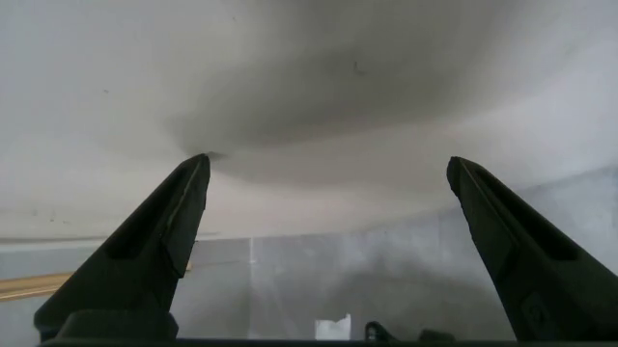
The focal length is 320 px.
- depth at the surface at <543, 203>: 56.3 centimeters
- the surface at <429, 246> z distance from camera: 67.4 centimeters
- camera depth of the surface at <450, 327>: 62.8 centimeters
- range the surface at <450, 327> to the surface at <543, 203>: 29.8 centimeters
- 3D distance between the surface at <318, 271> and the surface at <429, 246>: 30.3 centimeters
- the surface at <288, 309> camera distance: 87.9 centimeters
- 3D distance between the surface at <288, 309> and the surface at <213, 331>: 20.6 centimeters
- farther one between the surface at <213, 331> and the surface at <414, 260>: the surface at <213, 331>
